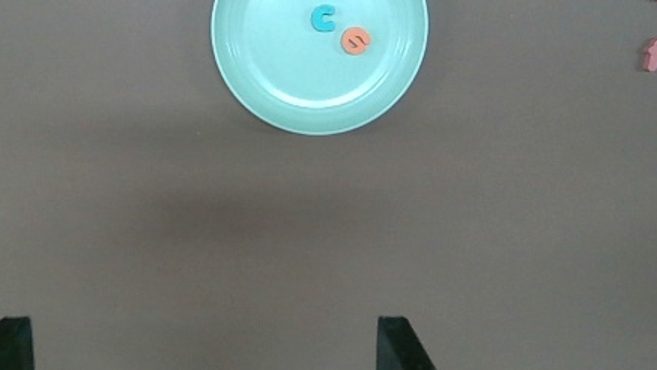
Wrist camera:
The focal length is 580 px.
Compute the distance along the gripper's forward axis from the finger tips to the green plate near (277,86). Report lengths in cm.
40.1 centimeters
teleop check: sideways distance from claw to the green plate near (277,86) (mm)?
right 42 millimeters
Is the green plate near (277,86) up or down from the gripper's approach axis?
up
